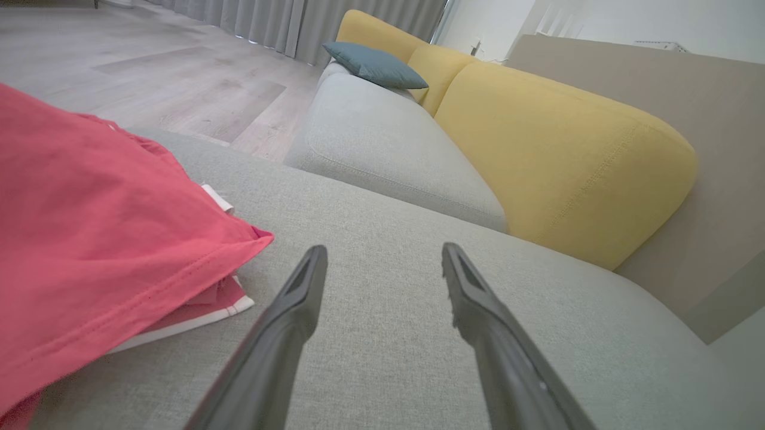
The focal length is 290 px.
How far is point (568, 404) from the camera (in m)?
0.05
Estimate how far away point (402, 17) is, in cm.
316.6
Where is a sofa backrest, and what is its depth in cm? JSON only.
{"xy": [586, 165], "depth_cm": 64.1}
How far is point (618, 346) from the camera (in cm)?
35.7
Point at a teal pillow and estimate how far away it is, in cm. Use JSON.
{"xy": [370, 63], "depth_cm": 153.6}
